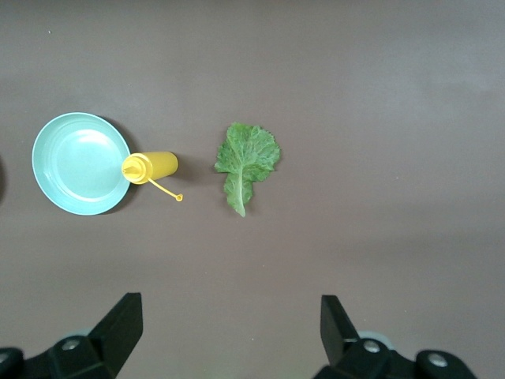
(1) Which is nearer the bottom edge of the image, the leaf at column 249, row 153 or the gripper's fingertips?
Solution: the gripper's fingertips
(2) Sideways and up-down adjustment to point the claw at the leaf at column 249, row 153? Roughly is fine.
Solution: right: 0.01 m, up: 0.08 m
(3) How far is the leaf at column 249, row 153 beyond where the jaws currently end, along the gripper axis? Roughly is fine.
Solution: 0.42 m
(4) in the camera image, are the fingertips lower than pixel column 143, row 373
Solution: no
